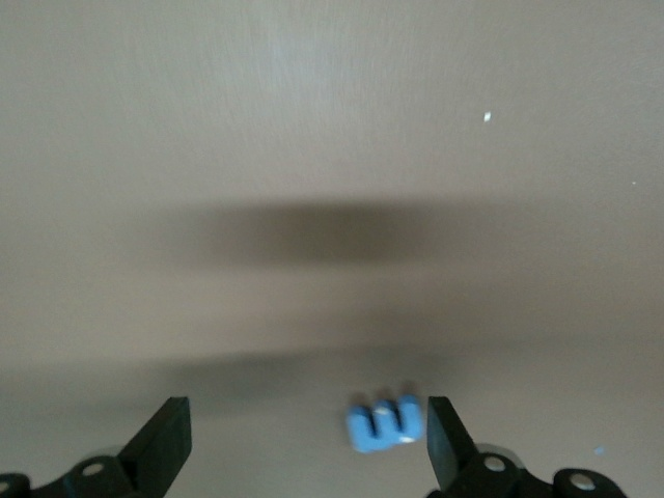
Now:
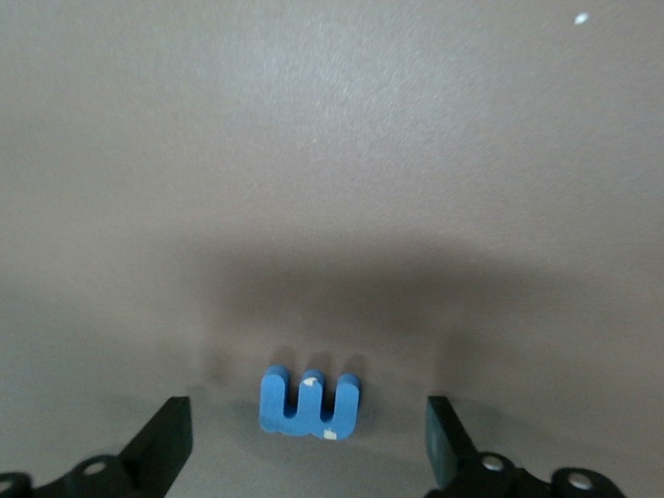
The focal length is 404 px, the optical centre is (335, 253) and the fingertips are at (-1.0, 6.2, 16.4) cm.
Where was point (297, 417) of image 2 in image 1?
[381, 436]
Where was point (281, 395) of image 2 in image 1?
[367, 427]
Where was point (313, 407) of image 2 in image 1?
[391, 426]
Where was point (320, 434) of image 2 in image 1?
[401, 441]
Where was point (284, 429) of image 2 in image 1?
[375, 446]
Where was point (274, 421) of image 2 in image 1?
[366, 444]
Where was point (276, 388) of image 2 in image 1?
[362, 423]
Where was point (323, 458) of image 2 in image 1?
[407, 454]
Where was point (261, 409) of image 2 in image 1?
[354, 439]
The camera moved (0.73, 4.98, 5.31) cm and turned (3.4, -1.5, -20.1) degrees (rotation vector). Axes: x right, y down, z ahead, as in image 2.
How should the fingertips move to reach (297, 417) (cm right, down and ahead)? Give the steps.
In image 1: (381, 436)
Lens distortion: small
Corrected for the turn = (381, 436) rotated by (-3.4, 1.5, 20.1) degrees = (321, 472)
Disparity in y = 472 - 417 = 55 px
Pixels from centre = 472 - 253 = 219 px
Depth = (focal length * move down - pixels from centre * move ahead) / disparity = (404 * 4.98 - 219 * 5.31) / 55 = (2011.92 - 1162.89) / 55 = 849.03 / 55 = 15.4 cm
Right of the camera = (x - centre x) * depth / focal length = (297 - 335) * 15.4 / 404 = -1.4 cm
Down from the camera = (y - centre y) * depth / focal length = (417 - 253) * 15.4 / 404 = 6.3 cm
From the fingertips = (right, down, depth) - fingertips = (-1.4, 6.3, 15.4) - (-1.0, 6.2, 16.4) = (-0.4, 0.1, -1.0) cm
Would the fingertips close on that exact spot? yes
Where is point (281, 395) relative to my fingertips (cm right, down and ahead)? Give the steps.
In image 1: (367, 427)
Lens distortion: small
Corrected for the turn = (367, 427) rotated by (-3.4, 1.5, 20.1) degrees = (311, 458)
Disparity in y = 458 - 395 = 63 px
Pixels from centre = 458 - 253 = 205 px
Depth = (focal length * move down - pixels from centre * move ahead) / disparity = (404 * 4.98 - 205 * 5.31) / 63 = (2011.92 - 1088.55) / 63 = 923.37 / 63 = 14.7 cm
Right of the camera = (x - centre x) * depth / focal length = (281 - 335) * 14.7 / 404 = -2.0 cm
Down from the camera = (y - centre y) * depth / focal length = (395 - 253) * 14.7 / 404 = 5.2 cm
From the fingertips = (right, down, depth) - fingertips = (-2.0, 5.2, 14.7) - (-1.0, 6.2, 16.4) = (-1.0, -1.0, -1.7) cm
Would the fingertips close on that exact spot? maybe
